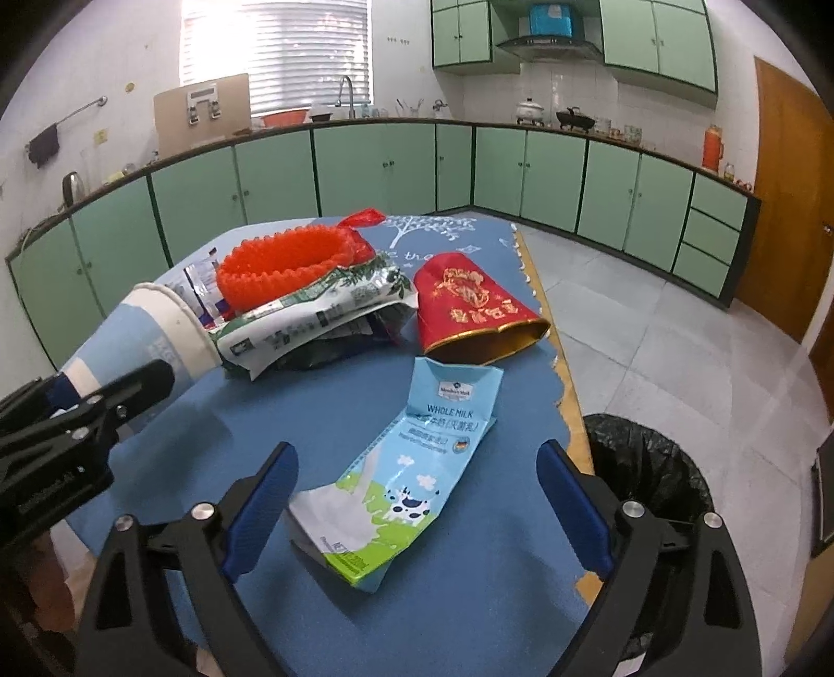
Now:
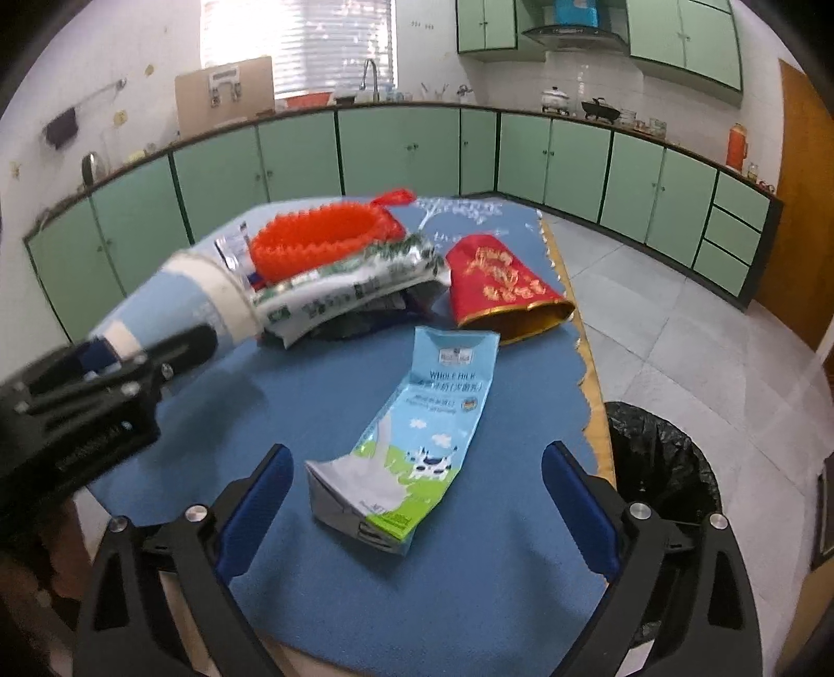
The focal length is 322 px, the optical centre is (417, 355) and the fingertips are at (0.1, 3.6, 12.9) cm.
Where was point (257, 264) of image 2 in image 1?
[224, 292]
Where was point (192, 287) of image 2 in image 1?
[148, 321]
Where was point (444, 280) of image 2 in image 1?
[411, 304]
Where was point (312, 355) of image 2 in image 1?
[280, 386]
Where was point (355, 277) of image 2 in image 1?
[318, 305]
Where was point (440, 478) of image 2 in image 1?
[414, 523]
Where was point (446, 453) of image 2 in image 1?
[428, 496]
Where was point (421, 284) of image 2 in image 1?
[388, 308]
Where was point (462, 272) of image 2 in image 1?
[429, 294]
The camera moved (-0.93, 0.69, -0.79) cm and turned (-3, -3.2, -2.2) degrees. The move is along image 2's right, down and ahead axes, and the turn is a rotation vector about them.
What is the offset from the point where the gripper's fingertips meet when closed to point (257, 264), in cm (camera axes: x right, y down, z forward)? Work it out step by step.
Match in image 1: (224, 292)
Lens distortion: too large to triangulate
Estimated depth ≈ 23.7 cm
Right of the camera ≈ -13.3 cm
Down from the camera ≈ -7.6 cm
From the fingertips = (right, down, depth) - fingertips = (-13.3, -7.6, 23.7) - (0.1, 3.6, 12.9) = (-13.4, -11.2, 10.8) cm
Is that point where the fingertips would close? no
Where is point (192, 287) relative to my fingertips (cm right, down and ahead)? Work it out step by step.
Match in image 1: (148, 321)
Lens distortion: too large to triangulate
Estimated depth ≈ 12.8 cm
Right of the camera ≈ -11.1 cm
Down from the camera ≈ -3.4 cm
From the fingertips = (right, down, depth) - fingertips = (-11.1, -3.4, 12.8) - (0.1, 3.6, 12.9) = (-11.2, -7.0, -0.1) cm
Is that point where the fingertips would close? no
